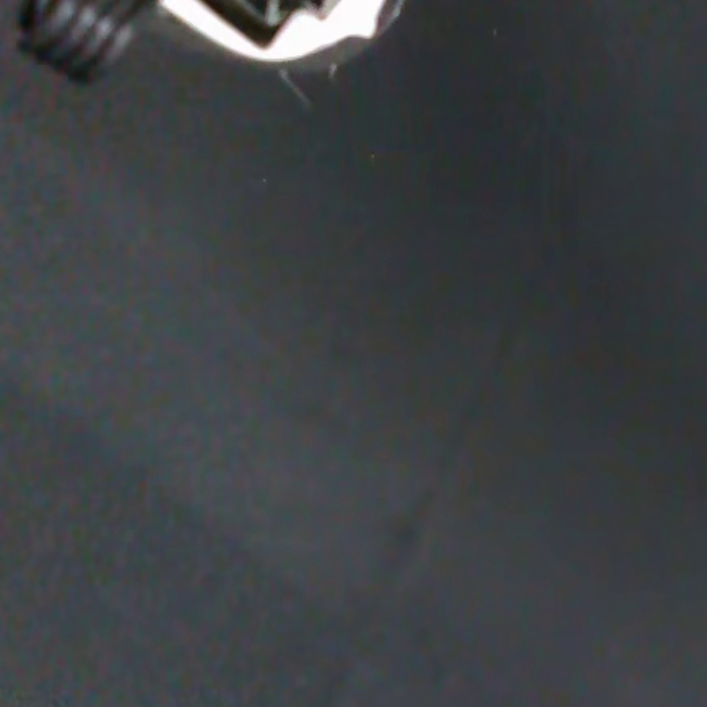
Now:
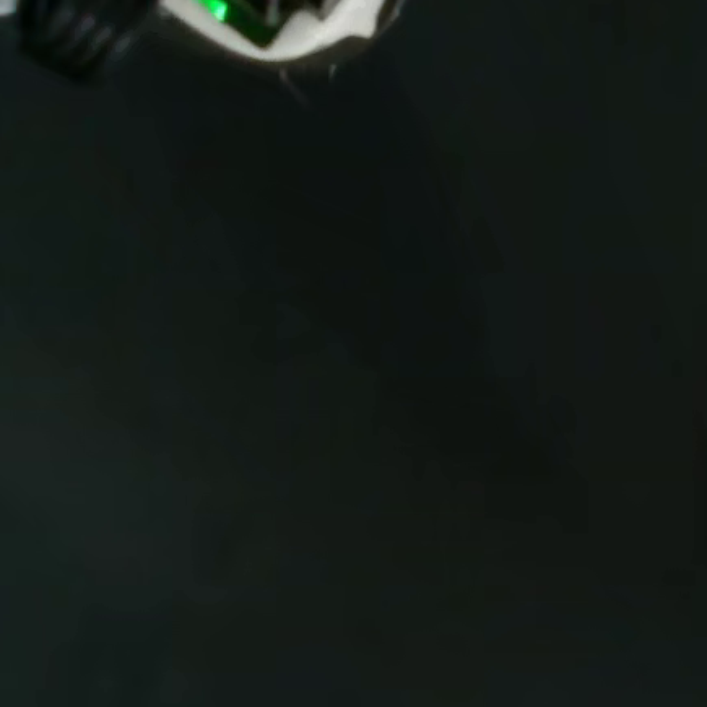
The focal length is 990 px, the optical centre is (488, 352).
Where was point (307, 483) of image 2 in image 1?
[489, 470]
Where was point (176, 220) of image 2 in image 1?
[325, 213]
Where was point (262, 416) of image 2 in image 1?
[434, 405]
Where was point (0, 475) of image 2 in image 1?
[183, 484]
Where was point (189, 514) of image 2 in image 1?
[373, 510]
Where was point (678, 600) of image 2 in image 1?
out of view
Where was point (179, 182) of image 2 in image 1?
[324, 175]
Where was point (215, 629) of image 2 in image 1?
[413, 627]
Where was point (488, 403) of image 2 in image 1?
[669, 373]
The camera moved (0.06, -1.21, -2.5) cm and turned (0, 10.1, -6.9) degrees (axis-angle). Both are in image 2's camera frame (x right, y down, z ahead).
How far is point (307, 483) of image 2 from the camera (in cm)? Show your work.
Same point in image 1: (489, 470)
Lens distortion: small
With the camera's turn undone = (489, 470) rotated by (0, -10.1, 6.9) degrees = (299, 461)
Shift in y = 461 - 483 = -22 px
Pixels from centre = 461 - 352 = 109 px
Depth = (focal length * move down - pixels from centre * move ahead) / shift = (990 * (-1.21) - 109 * (-2.5)) / (-22) = (-1197.9 - (-272.5)) / (-22) = -925.4 / (-22) = 42.1 cm
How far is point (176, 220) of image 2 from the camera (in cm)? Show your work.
Same point in image 1: (325, 213)
Lens distortion: small
With the camera's turn undone = (325, 213) rotated by (0, -10.1, 6.9) degrees = (158, 177)
Shift in y = 177 - 220 = -43 px
Pixels from centre = 177 - 352 = -175 px
Depth = (focal length * move down - pixels from centre * move ahead) / shift = (990 * (-1.21) - (-175) * (-2.5)) / (-43) = (-1197.9 - 437.5) / (-43) = -1635.4 / (-43) = 38.0 cm
